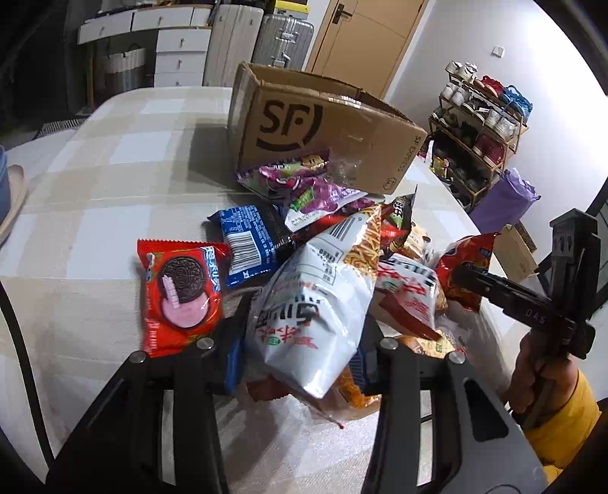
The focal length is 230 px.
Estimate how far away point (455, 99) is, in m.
1.324
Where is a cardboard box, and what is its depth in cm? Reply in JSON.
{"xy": [284, 114], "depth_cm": 17.0}
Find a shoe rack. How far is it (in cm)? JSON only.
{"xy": [450, 105], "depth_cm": 148.2}
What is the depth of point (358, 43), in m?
1.830
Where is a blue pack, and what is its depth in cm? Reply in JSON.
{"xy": [256, 234], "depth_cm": 16.0}
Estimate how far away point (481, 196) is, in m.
1.430
